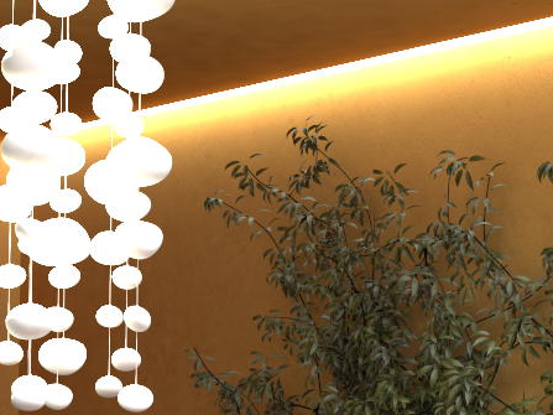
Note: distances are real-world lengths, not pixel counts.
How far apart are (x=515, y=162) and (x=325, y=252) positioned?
1.19m

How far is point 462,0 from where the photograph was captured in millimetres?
4585

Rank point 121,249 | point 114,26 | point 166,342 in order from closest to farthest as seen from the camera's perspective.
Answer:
point 121,249, point 114,26, point 166,342

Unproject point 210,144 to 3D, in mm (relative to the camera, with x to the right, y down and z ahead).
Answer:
(-392, -373, 6576)

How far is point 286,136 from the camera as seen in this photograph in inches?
241

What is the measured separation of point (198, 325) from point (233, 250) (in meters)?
0.53

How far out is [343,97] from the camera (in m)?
5.84

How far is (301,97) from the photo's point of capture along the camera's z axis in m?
6.06

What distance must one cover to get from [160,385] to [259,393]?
154 centimetres

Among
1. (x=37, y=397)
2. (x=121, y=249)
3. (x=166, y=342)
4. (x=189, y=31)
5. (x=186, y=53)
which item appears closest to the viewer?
(x=37, y=397)

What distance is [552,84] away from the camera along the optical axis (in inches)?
195

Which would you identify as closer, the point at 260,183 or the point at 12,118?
the point at 12,118

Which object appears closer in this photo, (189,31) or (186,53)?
(189,31)

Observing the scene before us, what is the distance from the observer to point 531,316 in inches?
176

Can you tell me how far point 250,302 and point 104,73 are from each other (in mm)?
1513

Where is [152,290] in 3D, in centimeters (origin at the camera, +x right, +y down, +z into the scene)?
(-78, 52, 688)

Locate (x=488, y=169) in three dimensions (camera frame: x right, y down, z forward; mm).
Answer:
(957, -168, 5159)

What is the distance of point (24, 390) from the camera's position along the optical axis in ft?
7.87

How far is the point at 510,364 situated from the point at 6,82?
308 cm

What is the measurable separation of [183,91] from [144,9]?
3.70 meters

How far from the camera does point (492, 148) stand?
16.9 ft

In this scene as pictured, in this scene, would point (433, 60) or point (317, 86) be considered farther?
point (317, 86)

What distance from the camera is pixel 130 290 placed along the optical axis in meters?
7.05
